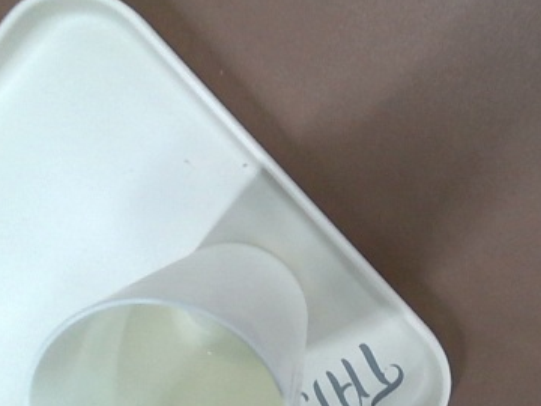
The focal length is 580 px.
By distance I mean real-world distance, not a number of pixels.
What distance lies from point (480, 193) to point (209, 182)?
103mm

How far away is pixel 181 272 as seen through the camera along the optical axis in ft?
0.609

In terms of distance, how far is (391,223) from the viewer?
220 millimetres

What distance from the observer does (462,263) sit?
21.8 cm

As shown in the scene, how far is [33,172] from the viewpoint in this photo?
24.3 centimetres

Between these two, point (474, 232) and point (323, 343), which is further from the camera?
point (323, 343)

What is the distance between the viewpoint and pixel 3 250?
0.255m

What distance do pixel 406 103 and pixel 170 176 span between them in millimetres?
94

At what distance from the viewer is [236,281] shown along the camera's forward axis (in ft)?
0.607

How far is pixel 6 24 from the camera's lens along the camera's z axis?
220mm

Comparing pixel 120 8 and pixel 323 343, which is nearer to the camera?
pixel 120 8

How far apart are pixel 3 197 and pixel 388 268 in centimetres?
15.6

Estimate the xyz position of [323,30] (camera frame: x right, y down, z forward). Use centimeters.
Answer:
(1.9, -6.2, 21.0)

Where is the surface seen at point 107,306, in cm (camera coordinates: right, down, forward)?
(-4.1, 2.6, 15.5)

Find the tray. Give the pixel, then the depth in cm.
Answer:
(68, 149), 23.8 cm

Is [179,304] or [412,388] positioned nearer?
[179,304]

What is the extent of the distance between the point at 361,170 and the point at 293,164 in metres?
0.026

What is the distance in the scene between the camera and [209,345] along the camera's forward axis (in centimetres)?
24.1
